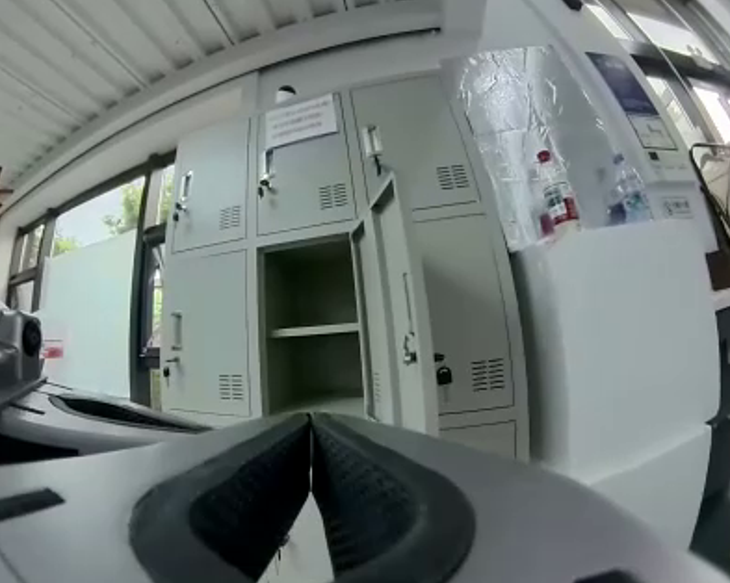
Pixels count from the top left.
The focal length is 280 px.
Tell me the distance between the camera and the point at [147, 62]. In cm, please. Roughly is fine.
113 cm
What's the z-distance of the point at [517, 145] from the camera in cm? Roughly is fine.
69 cm
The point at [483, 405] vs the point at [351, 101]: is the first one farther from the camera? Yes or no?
no
